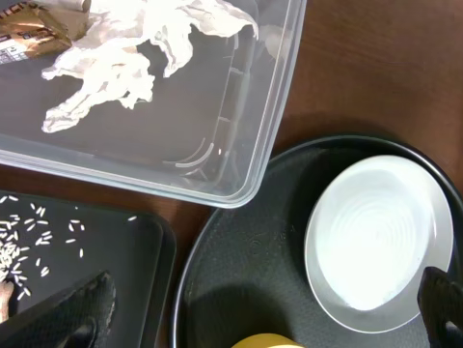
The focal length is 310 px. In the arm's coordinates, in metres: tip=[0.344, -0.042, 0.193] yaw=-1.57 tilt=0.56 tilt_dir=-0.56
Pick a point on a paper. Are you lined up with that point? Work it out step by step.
Paper: at (102, 61)
Spot straight below the gripper: (198, 212)
Offset right in the picture ≈ -0.075 m
Offset up in the picture ≈ 0.117 m
Picture right, in the arm's axes = (cos(yaw), sin(yaw)) = (cos(-1.57), sin(-1.57)) = (0.001, -1.000)
Picture up, in the arm's axes = (-sin(yaw), cos(yaw)) = (1.000, 0.001)
Move = offset right × picture right + offset up × picture up = -0.075 × (0.001, -1.000) + 0.117 × (1.000, 0.001) = (0.117, 0.075) m
New position = tip + move = (0.344, -0.042) + (0.117, 0.075) = (0.461, 0.033) m
Length of the move = √(0.117² + 0.075²) = 0.139 m
Lined up (within 0.02 m)? 0.139 ≥ 0.02, so no
